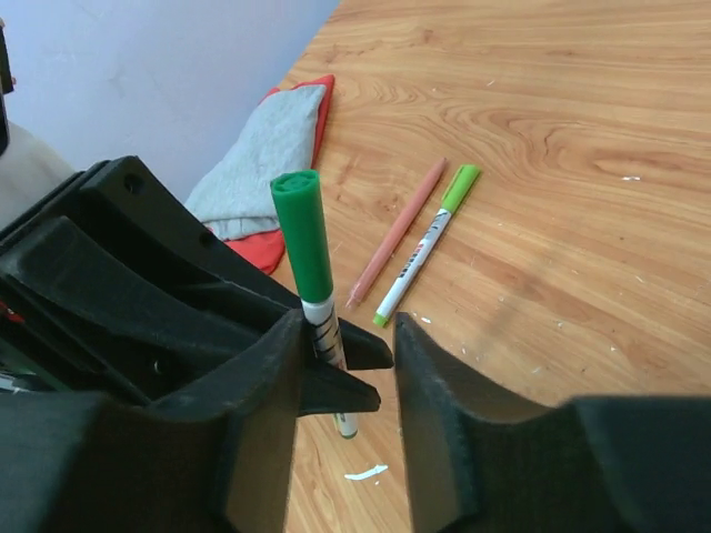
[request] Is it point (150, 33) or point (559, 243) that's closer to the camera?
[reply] point (559, 243)
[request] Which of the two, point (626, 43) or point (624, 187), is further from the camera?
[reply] point (626, 43)
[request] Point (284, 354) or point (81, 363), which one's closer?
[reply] point (284, 354)
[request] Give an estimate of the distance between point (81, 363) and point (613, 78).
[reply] 34.9 cm
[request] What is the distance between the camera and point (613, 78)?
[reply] 29.4 cm
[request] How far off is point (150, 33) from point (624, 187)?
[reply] 65.7 cm
